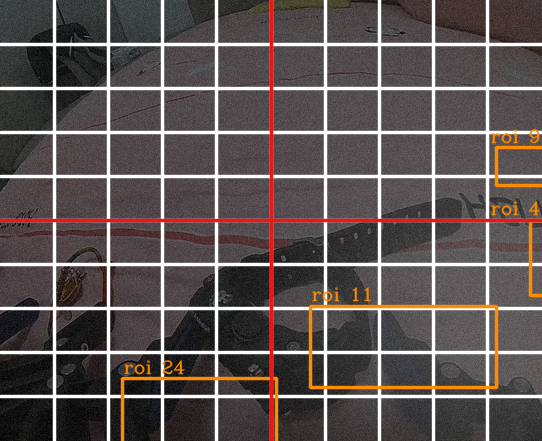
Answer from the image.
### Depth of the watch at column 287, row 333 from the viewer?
6.8 cm

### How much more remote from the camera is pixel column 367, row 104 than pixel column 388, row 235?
10.3 cm

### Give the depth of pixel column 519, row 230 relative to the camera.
10.8 cm

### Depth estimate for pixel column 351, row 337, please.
7.1 cm

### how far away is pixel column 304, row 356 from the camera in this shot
6.3 cm

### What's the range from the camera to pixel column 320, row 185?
16.0 cm

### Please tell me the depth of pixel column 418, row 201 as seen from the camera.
13.7 cm

